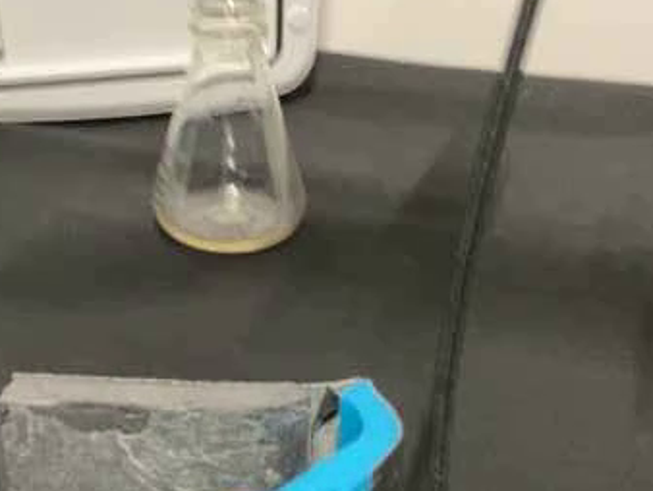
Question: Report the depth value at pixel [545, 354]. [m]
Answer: Looks like 0.366 metres.

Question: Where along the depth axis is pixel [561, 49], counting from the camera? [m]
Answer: I'd estimate 0.697 metres.

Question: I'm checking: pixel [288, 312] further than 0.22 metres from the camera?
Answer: Yes

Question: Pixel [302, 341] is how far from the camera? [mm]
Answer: That's 366 millimetres.

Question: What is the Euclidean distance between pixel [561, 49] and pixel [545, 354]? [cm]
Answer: About 39.3 centimetres, straight-line.

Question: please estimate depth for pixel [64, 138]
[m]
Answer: The camera is 0.573 metres from pixel [64, 138].

